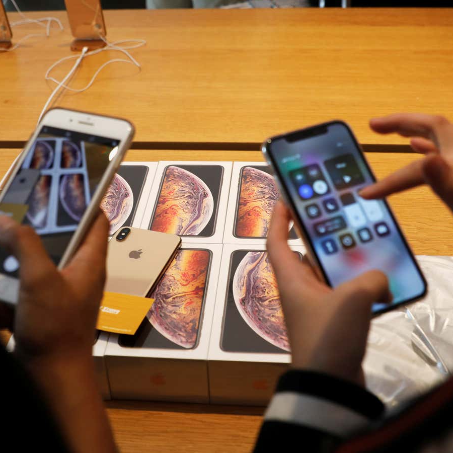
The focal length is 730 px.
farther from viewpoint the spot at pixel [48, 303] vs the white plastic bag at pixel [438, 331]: white plastic bag at pixel [438, 331]
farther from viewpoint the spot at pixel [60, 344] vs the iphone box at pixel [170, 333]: iphone box at pixel [170, 333]
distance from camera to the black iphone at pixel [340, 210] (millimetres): 559
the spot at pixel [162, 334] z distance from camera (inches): 23
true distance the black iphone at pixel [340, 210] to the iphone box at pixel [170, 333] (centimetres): 17
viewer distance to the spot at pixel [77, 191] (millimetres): 574
